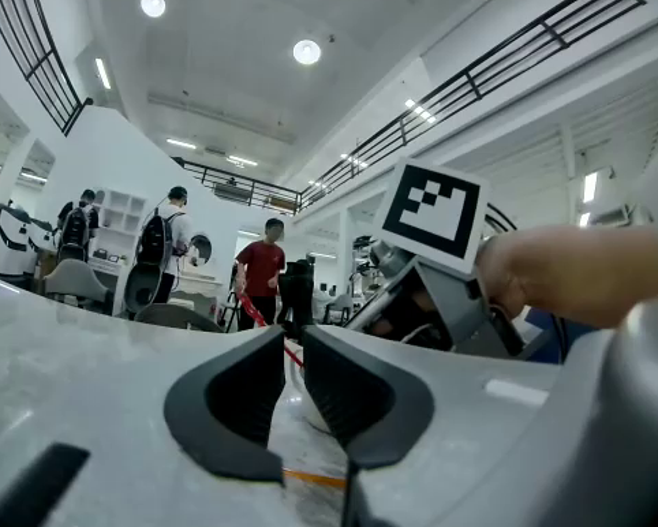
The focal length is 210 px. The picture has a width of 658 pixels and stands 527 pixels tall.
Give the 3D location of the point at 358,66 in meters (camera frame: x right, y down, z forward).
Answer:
(0.892, -4.606, 3.588)

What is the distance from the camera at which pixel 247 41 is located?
9.169 feet

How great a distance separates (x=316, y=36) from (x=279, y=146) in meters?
4.26

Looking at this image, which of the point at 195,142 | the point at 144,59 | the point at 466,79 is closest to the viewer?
the point at 466,79

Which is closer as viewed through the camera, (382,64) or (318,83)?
(382,64)

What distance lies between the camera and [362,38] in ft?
9.49

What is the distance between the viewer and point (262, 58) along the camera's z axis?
129.45 inches

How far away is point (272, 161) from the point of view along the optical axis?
7546 mm

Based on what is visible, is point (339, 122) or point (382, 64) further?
point (339, 122)

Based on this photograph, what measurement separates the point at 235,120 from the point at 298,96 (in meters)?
2.42

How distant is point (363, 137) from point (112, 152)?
6896 millimetres

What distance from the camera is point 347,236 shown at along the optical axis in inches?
150.87

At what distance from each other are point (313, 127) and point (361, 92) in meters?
2.05

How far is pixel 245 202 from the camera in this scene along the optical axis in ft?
17.43

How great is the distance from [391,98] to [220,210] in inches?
211.12

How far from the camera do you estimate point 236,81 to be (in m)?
3.88

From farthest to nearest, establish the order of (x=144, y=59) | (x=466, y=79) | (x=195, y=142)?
(x=195, y=142) > (x=144, y=59) > (x=466, y=79)

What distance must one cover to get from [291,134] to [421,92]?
431.3cm

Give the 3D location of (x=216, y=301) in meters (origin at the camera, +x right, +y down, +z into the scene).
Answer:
(-1.801, 0.667, 3.074)

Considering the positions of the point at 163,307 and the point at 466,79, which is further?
the point at 466,79

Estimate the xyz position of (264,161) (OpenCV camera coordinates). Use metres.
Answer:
(-2.633, -4.188, 7.533)

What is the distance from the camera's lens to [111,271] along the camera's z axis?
6.832 feet

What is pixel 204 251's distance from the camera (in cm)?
319.1
